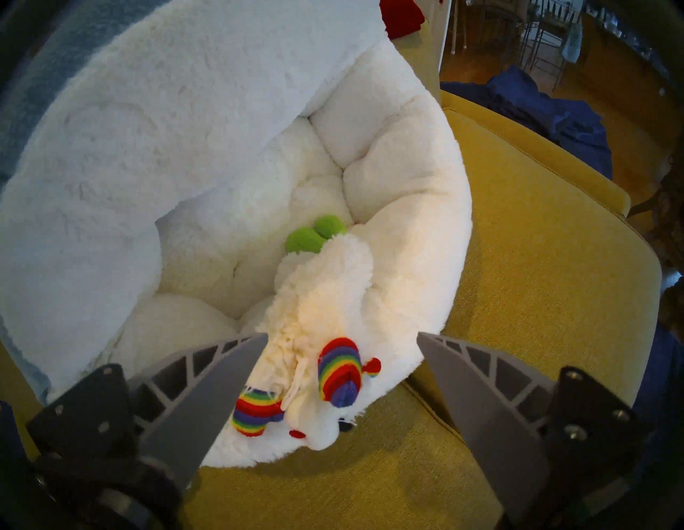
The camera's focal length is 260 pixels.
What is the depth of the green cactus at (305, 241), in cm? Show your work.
Actual size ≈ 7.2 cm
Edge pixels: (286, 251), (342, 223)
Apparent size = sqrt((342 - 286)^2 + (251 - 223)^2) = 63 px
Distance = focal length * actual size / apparent size = 260 * 7.2 / 63 = 29.7 cm
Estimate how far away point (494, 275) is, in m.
0.36
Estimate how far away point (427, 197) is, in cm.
27.7
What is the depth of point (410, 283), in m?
0.23
